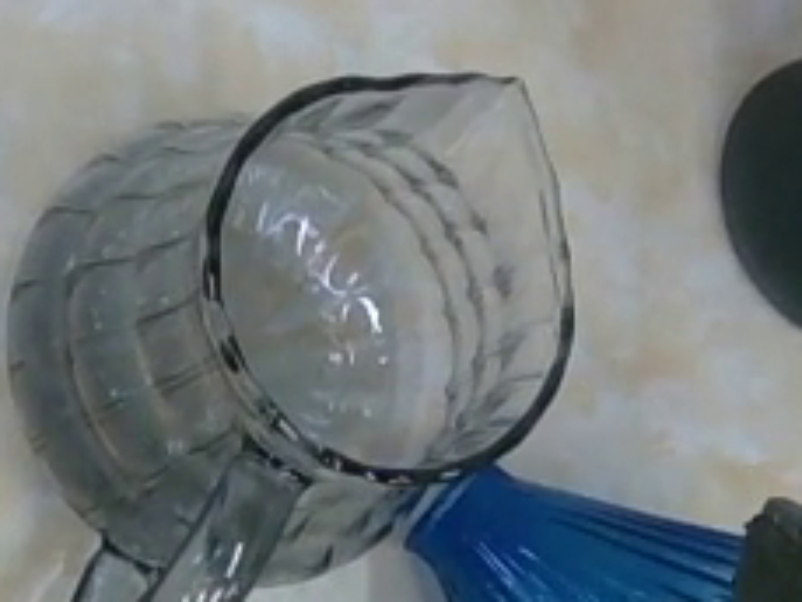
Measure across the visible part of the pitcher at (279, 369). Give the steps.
Actual size ≈ 11.6 cm
Endpoints: (31, 436), (568, 292)
Apparent size = sqrt((568 - 31)^2 + (436 - 292)^2) = 556 px
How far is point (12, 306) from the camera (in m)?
0.299
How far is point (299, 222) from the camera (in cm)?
31.8
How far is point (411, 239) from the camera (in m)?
0.302
